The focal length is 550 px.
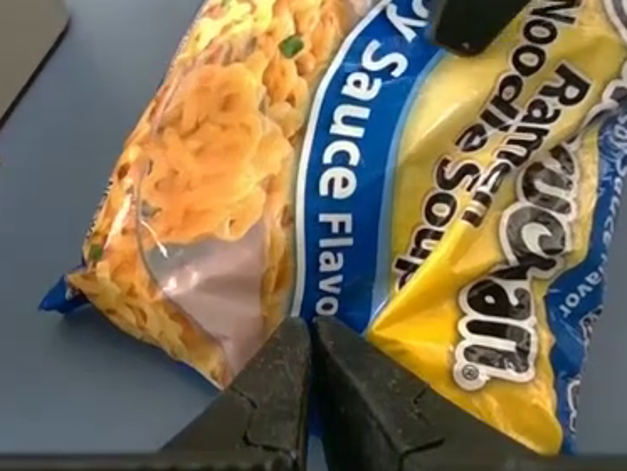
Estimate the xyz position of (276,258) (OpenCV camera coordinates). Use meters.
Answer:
(-0.007, 0.004, 0.100)

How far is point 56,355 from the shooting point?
12.3 centimetres

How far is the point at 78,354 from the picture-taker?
0.405 ft

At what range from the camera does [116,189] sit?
0.12 metres

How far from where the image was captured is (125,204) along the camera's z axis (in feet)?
0.36

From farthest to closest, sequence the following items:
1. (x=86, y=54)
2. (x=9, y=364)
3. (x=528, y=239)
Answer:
1. (x=86, y=54)
2. (x=9, y=364)
3. (x=528, y=239)

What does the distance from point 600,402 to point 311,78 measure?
8.6 centimetres

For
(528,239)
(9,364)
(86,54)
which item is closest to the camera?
(528,239)

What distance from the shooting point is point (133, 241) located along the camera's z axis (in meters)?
0.11

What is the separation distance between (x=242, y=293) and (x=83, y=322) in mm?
53

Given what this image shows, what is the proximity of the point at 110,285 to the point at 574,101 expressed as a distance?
3.73 inches

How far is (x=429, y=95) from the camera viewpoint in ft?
0.34

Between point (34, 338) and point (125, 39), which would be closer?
point (34, 338)

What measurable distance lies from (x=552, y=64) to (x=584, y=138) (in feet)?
0.05

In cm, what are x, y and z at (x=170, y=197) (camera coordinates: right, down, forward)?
(-2.9, -0.7, 10.6)

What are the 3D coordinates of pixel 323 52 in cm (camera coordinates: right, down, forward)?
(0.2, -3.6, 10.8)

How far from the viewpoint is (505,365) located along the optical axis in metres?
0.09

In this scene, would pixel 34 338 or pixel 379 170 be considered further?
pixel 34 338

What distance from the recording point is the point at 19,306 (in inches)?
5.17

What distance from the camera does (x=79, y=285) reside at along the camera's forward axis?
0.11 metres
